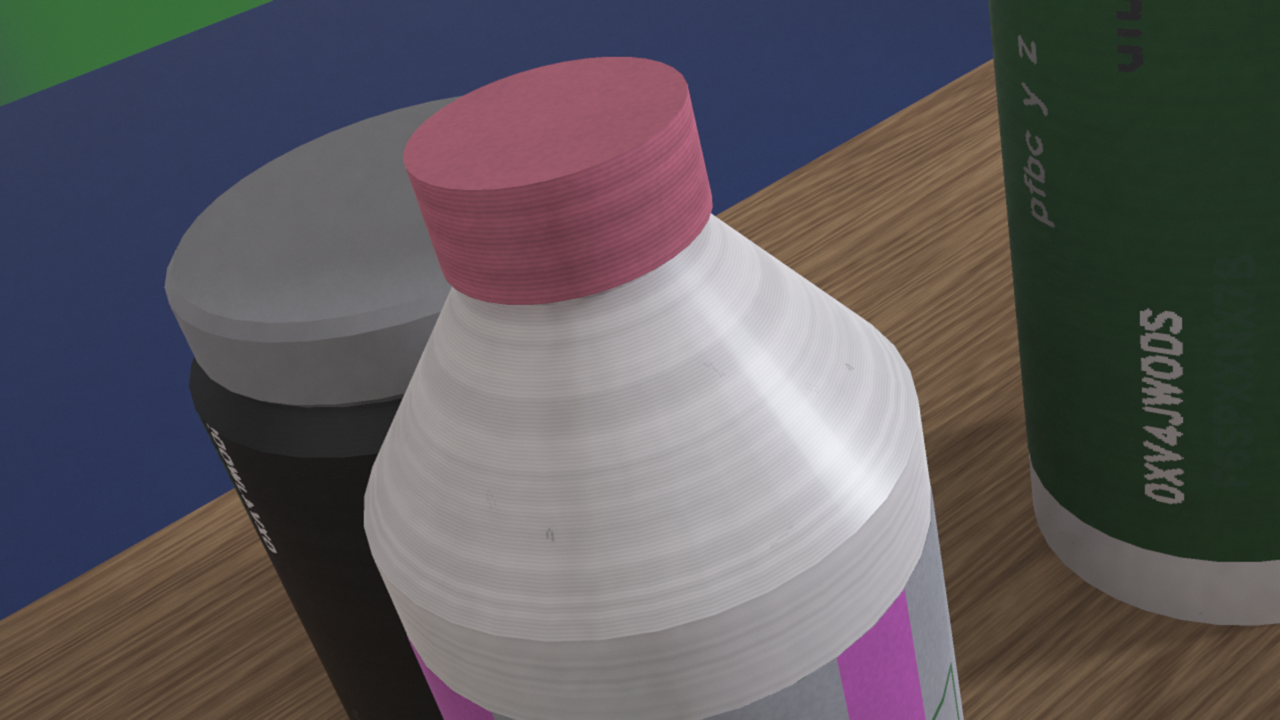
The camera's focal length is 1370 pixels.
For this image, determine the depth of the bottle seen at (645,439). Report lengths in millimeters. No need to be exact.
Around 136 mm
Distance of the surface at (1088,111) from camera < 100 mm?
Nope
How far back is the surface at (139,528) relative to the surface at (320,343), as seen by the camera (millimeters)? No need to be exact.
Around 1927 mm
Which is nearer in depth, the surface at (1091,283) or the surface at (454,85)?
The surface at (1091,283)
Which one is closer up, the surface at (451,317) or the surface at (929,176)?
The surface at (451,317)
